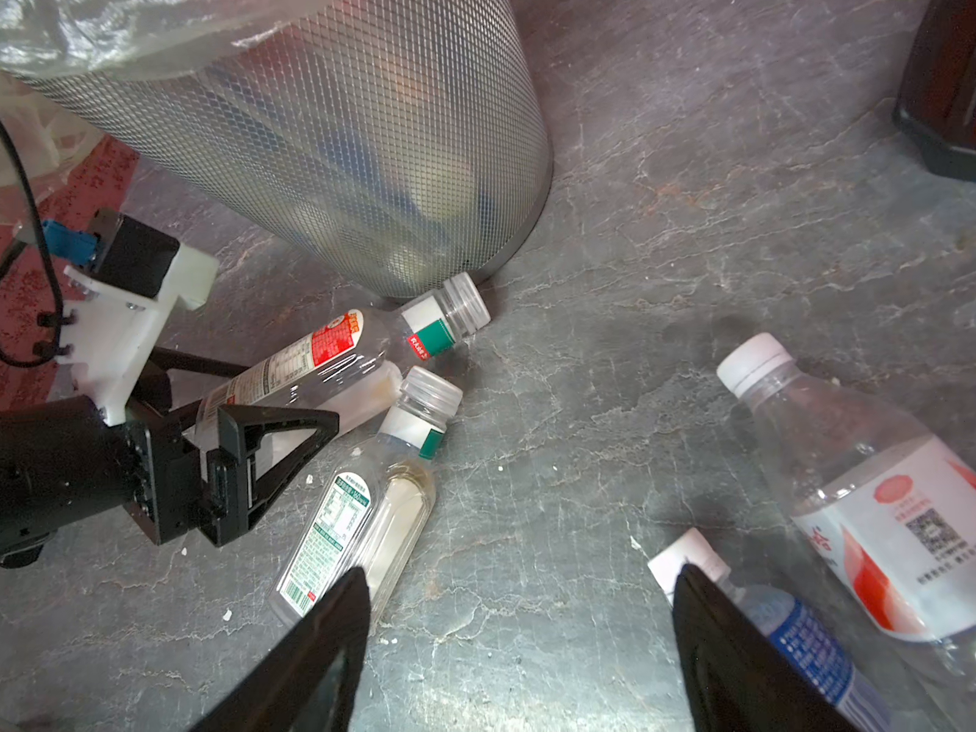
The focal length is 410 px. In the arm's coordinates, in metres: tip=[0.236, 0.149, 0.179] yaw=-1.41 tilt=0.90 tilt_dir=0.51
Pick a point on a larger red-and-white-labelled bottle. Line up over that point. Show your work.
Larger red-and-white-labelled bottle: pixel (907, 519)
Where the gripper would land: (625, 547)
Offset right in the image ≈ 0.115 m
Offset up in the image ≈ 0.013 m
Image right, in the arm's axes = (cos(yaw), sin(yaw)) = (cos(-1.41), sin(-1.41)) = (0.160, -0.987)
Image up, in the arm's axes = (-sin(yaw), cos(yaw)) = (0.987, 0.160)
Move = offset right × image right + offset up × image up = 0.115 × (0.160, -0.987) + 0.013 × (0.987, 0.160) = (0.031, -0.111) m
Goal = tip + move = (0.236, 0.149) + (0.031, -0.111) = (0.267, 0.038) m
Distance to move = √(0.031² + (-0.111)²) = 0.115 m
Lined up already (within 0.02 m)? 0.115 ≥ 0.02, so no
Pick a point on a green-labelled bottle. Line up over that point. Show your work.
Green-labelled bottle: pixel (368, 507)
Where the gripper would land: (625, 547)
Offset right in the image ≈ -0.136 m
Offset up in the image ≈ 0.021 m
Image right, in the arm's axes = (cos(yaw), sin(yaw)) = (cos(-1.41), sin(-1.41)) = (0.160, -0.987)
Image up, in the arm's axes = (-sin(yaw), cos(yaw)) = (0.987, 0.160)
Move = offset right × image right + offset up × image up = -0.136 × (0.160, -0.987) + 0.021 × (0.987, 0.160) = (-0.001, 0.138) m
Goal = tip + move = (0.236, 0.149) + (-0.001, 0.138) = (0.235, 0.287) m
Distance to move = √((-0.001)² + 0.138²) = 0.138 m
Lined up already (within 0.02 m)? 0.138 ≥ 0.02, so no
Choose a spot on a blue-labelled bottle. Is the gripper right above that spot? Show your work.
Blue-labelled bottle: pixel (805, 633)
Where the gripper would land: (625, 547)
Offset right in the image ≈ 0.075 m
Offset up in the image ≈ -0.026 m
Image right, in the arm's axes = (cos(yaw), sin(yaw)) = (cos(-1.41), sin(-1.41)) = (0.160, -0.987)
Image up, in the arm's axes = (-sin(yaw), cos(yaw)) = (0.987, 0.160)
Move = offset right × image right + offset up × image up = 0.075 × (0.160, -0.987) + (-0.026) × (0.987, 0.160) = (-0.014, -0.078) m
Goal = tip + move = (0.236, 0.149) + (-0.014, -0.078) = (0.222, 0.071) m
Distance to move = √((-0.014)² + (-0.078)²) = 0.079 m
Lined up (within 0.02 m)? 0.079 ≥ 0.02, so no
